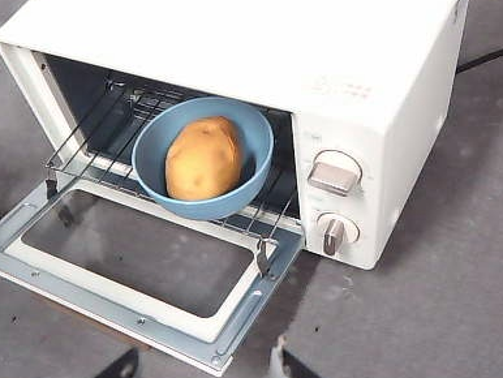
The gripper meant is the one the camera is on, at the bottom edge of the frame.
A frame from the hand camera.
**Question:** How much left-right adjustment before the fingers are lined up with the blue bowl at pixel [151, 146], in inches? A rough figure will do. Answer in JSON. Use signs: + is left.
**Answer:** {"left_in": 2}

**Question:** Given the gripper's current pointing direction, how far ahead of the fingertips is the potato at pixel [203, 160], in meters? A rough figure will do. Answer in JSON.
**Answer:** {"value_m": 0.36}

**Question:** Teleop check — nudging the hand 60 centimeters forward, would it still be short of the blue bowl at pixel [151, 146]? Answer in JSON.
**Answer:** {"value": false}

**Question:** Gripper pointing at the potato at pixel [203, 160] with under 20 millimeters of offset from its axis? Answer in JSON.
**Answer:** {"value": false}

